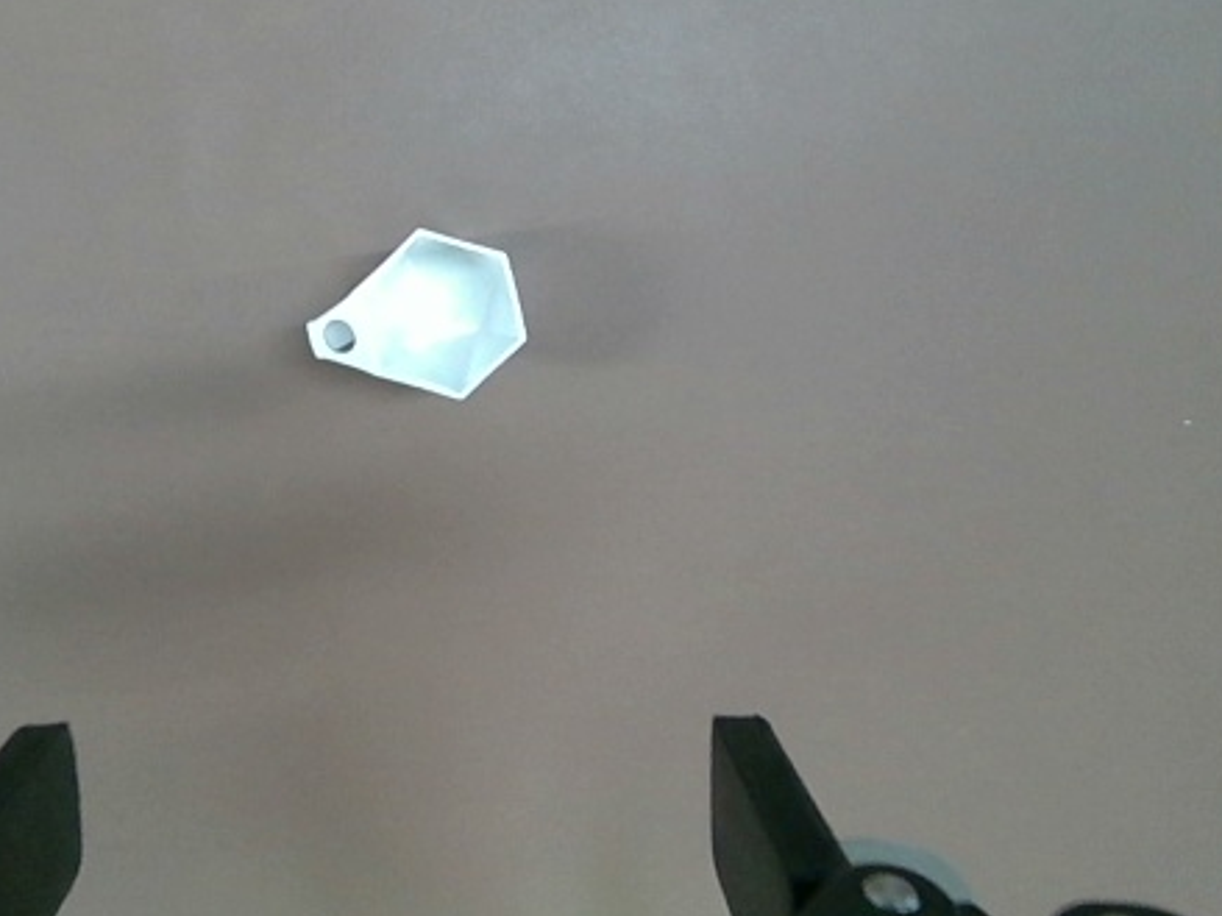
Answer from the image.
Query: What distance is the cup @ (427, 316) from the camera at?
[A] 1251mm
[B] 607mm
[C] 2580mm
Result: [B]
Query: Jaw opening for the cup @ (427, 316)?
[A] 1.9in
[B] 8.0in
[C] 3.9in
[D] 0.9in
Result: [C]
